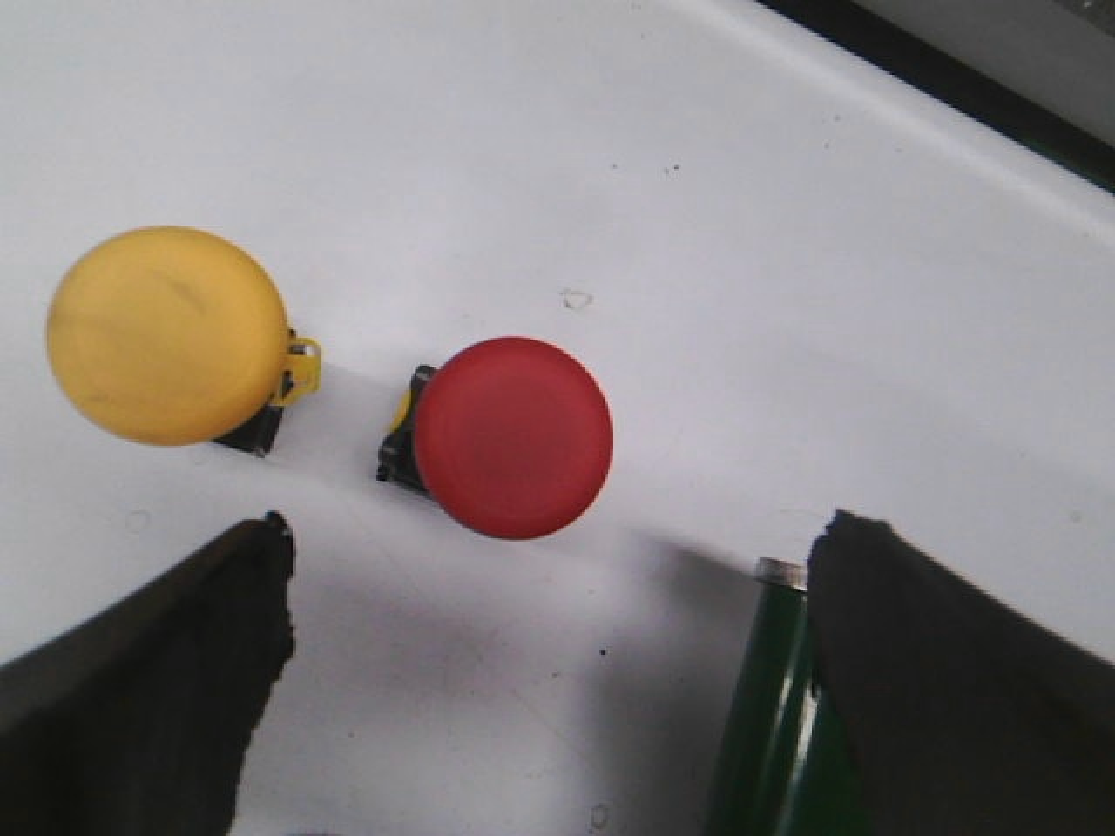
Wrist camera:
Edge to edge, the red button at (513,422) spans four centimetres.
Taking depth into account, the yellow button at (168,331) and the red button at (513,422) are six centimetres apart.
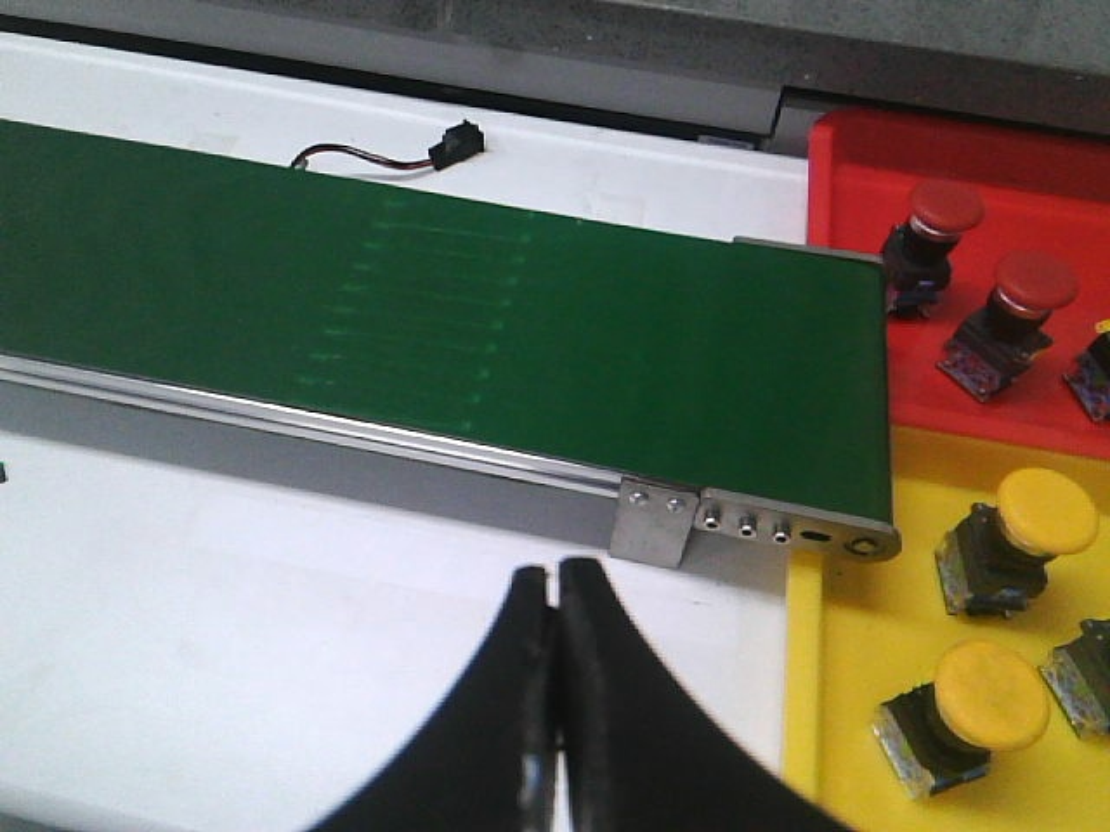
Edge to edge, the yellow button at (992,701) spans four centimetres.
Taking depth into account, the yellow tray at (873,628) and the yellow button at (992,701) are nine centimetres apart.
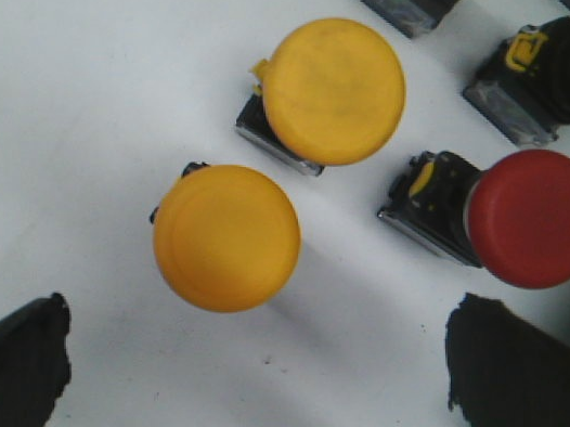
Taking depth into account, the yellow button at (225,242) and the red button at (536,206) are eight centimetres apart.
